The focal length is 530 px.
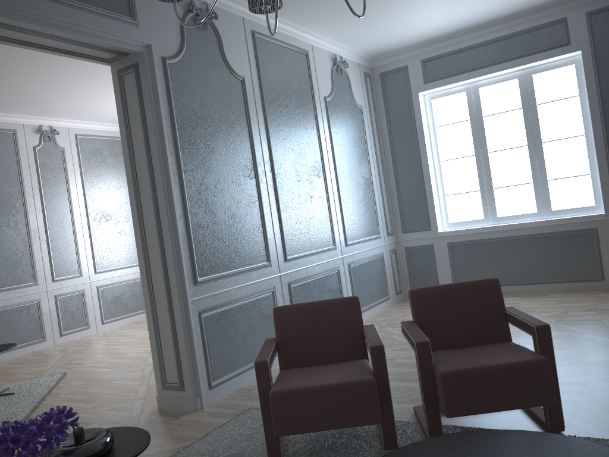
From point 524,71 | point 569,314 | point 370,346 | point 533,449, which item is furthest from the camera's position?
point 524,71

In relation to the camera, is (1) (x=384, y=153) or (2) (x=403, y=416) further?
(1) (x=384, y=153)

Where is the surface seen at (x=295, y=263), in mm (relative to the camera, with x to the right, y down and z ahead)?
(-74, 359, 4246)

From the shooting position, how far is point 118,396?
3.73m

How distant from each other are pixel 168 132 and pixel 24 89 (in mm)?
2936

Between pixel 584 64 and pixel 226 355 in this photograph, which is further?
pixel 584 64

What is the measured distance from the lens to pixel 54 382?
4.36 meters

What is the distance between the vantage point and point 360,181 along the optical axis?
5.44m

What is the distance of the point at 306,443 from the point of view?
2470mm

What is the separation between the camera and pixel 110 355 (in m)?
5.20

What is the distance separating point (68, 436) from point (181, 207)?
67.3 inches

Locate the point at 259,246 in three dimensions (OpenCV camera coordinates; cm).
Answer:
(-33, 20, 387)

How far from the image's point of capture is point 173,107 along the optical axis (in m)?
3.31

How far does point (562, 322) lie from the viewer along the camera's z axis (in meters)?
3.99

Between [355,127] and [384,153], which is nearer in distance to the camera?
[355,127]

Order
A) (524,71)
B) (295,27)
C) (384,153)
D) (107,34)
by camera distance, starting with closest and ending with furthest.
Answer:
(107,34) < (295,27) < (524,71) < (384,153)

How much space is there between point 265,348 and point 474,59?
4.18m

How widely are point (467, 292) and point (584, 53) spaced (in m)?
3.50

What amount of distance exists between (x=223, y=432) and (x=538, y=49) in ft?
14.9

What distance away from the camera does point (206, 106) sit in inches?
141

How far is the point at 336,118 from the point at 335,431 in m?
3.28

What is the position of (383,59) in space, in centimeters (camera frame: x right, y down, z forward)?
(89, -181, 595)

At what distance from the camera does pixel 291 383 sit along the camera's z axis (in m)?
2.25
